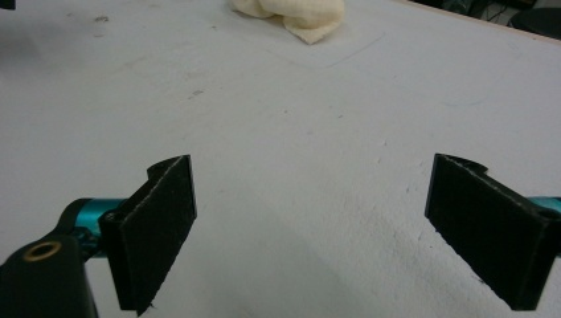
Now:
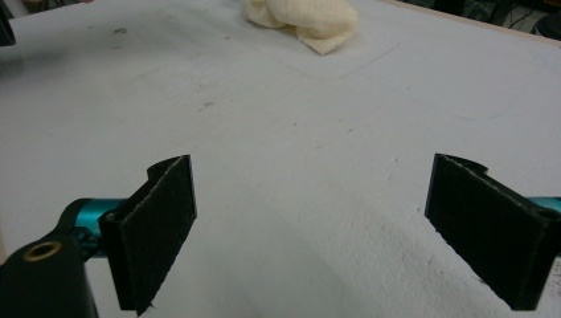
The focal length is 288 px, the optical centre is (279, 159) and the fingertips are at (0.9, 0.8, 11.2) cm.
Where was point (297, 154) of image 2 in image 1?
[288, 140]
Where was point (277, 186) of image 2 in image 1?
[269, 171]
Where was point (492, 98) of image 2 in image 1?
[474, 86]
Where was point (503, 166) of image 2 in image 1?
[485, 148]
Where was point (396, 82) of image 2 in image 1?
[382, 71]
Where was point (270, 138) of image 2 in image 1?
[262, 125]
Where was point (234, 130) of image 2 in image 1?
[225, 117]
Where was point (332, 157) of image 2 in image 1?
[323, 142]
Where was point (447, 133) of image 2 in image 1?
[433, 118]
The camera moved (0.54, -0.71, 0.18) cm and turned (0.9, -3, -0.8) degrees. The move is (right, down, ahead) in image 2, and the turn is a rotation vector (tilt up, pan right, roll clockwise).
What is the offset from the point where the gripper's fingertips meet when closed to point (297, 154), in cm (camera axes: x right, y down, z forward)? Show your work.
In image 1: (288, 140)
Lens distortion: small
Corrected for the turn = (288, 140) rotated by (-0.9, 3, 0.8) degrees = (303, 145)
Shift in y = 145 − 154 = -9 px, too small to triangulate
Estimated depth ≈ 20.9 cm
Right of the camera = (x − centre x) × depth / focal length = (297 − 279) × 20.9 / 288 = 1.3 cm
Down from the camera = (y − centre y) × depth / focal length = (154 − 159) × 20.9 / 288 = -0.4 cm
From the fingertips = (right, down, depth) − fingertips = (1.3, -0.4, 20.9) − (0.9, 0.8, 11.2) = (0.4, -1.2, 9.7) cm
Would closing now pinch that exact spot? no
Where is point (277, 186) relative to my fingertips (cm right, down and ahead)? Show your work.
In image 1: (269, 171)
Lens distortion: small
Corrected for the turn = (269, 171) rotated by (-0.9, 3, 0.8) degrees = (284, 175)
Shift in y = 175 − 186 = -11 px
Pixels from centre = 175 − 159 = 16 px
Depth = (focal length × move down − pixels from centre × move ahead) / shift = (288 × (-0.71) − 16 × 0.18) / (-11) = (-204.48 − 2.88) / (-11) = -207.36 / (-11) = 18.9 cm
Right of the camera = (x − centre x) × depth / focal length = (277 − 279) × 18.9 / 288 = -0.1 cm
Down from the camera = (y − centre y) × depth / focal length = (186 − 159) × 18.9 / 288 = 1.8 cm
From the fingertips = (right, down, depth) − fingertips = (-0.1, 1.8, 18.9) − (0.9, 0.8, 11.2) = (-1.0, 1.0, 7.7) cm
Would closing now pinch that exact spot? no
